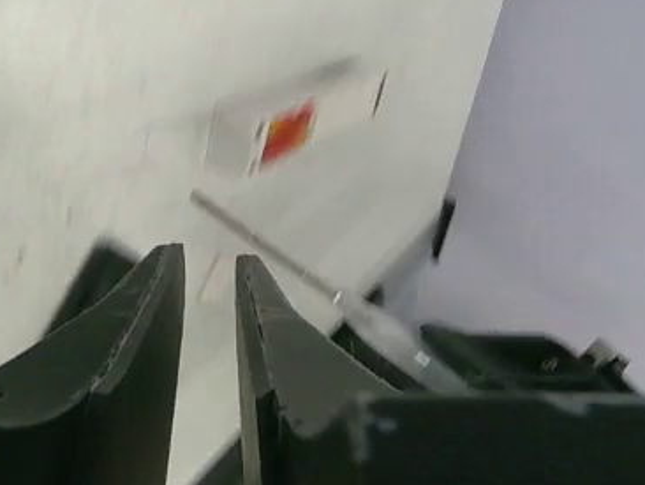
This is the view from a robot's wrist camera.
For this image, is pixel (302,82) less than 300 mm away from the camera? Answer yes or no. -> no
What's the difference between how far pixel (307,261) is and how far pixel (134,14) is from the camera in mm? Digits only. -> 278
Who's closer to the camera, pixel (404,122) or pixel (268,186)? -> pixel (268,186)
